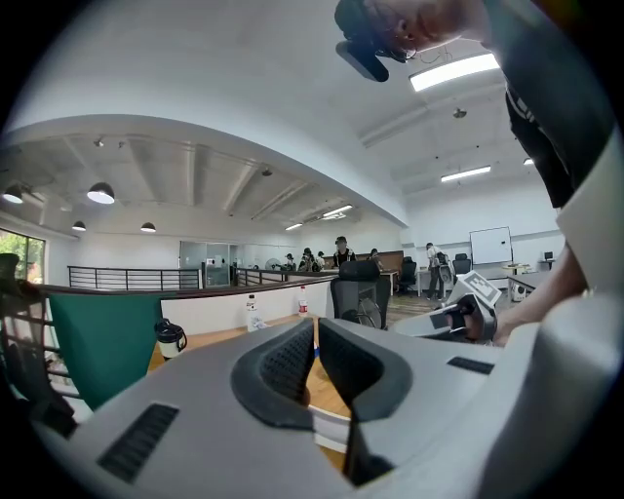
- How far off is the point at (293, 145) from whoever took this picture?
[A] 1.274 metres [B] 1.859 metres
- A
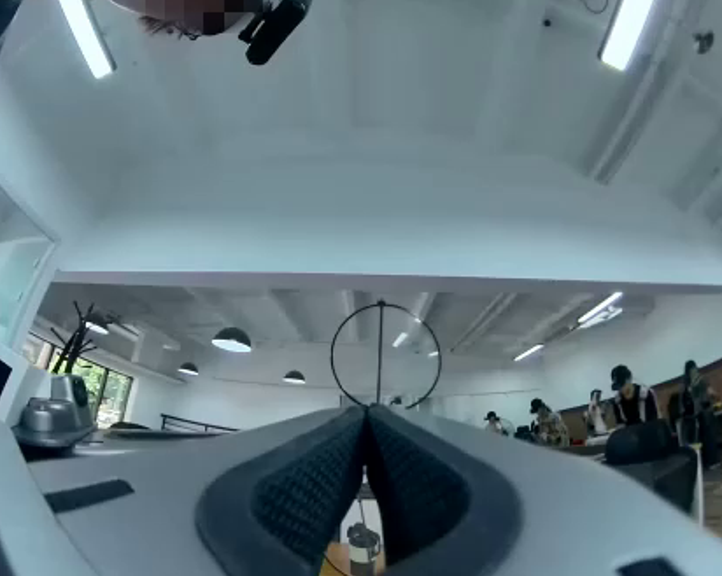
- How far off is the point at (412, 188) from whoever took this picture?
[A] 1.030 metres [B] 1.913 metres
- B
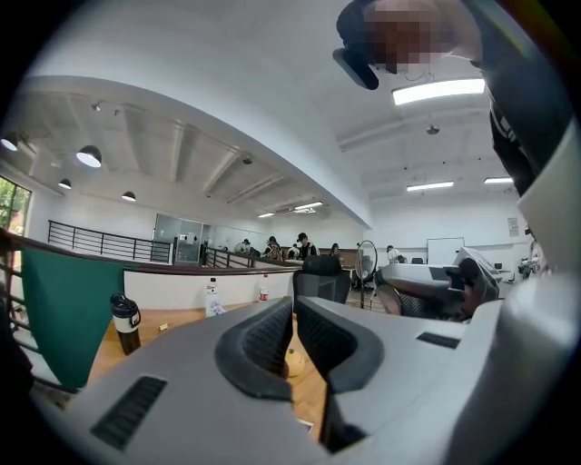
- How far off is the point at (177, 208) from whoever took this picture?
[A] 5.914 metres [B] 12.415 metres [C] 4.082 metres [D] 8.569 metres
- C
